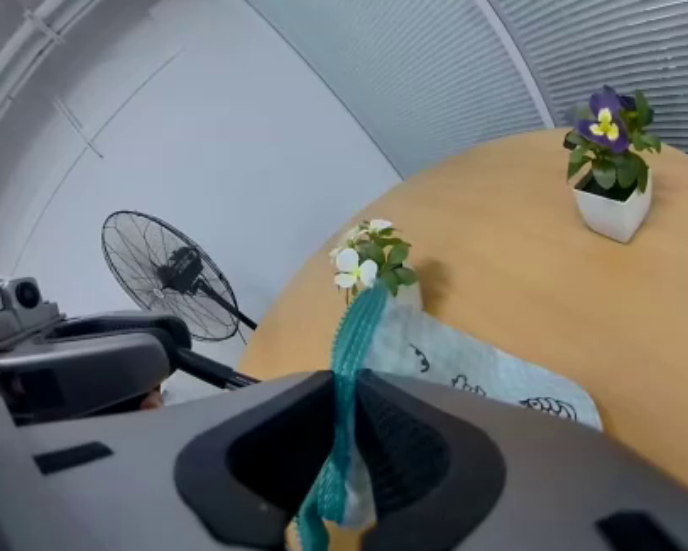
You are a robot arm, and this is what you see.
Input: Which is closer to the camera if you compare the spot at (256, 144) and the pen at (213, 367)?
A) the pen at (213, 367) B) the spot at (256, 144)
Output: A
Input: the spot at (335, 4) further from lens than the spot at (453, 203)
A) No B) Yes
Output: B
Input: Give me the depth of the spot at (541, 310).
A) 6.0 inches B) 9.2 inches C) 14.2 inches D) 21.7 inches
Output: B
